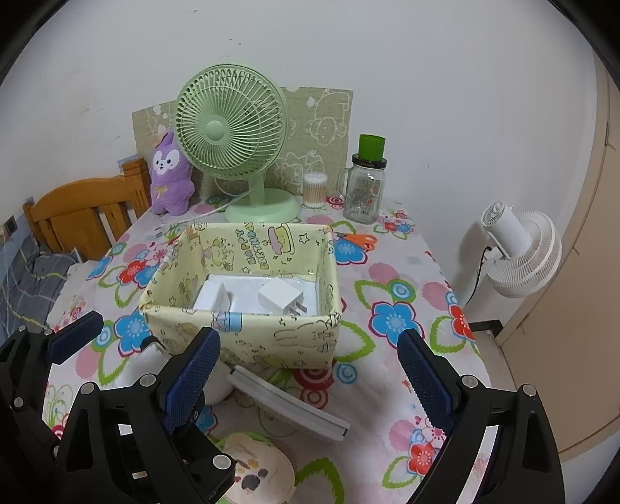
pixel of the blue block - Not in the image.
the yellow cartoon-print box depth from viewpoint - 19.8cm.
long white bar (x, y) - column 287, row 403
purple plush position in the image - column 169, row 175
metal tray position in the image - Can't see any metal tray.
